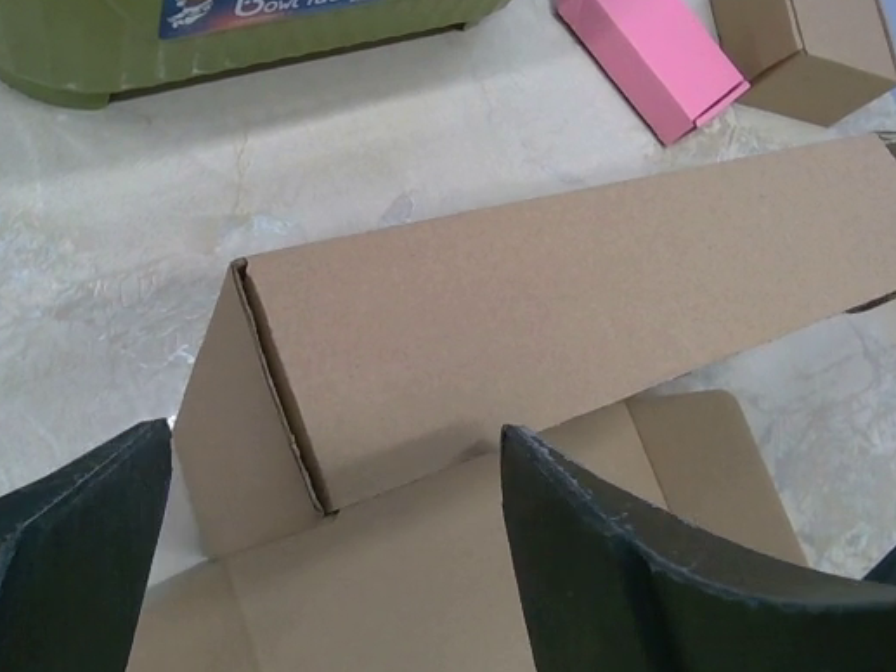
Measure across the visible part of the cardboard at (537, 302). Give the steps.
Physical size: about 5.8 cm
Edge pixels: (506, 207), (575, 415)
Size in the image = sqrt((575 - 506)^2 + (415 - 207)^2) = 219 px
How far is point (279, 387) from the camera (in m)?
0.152
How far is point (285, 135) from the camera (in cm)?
37.4
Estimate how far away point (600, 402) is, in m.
0.171
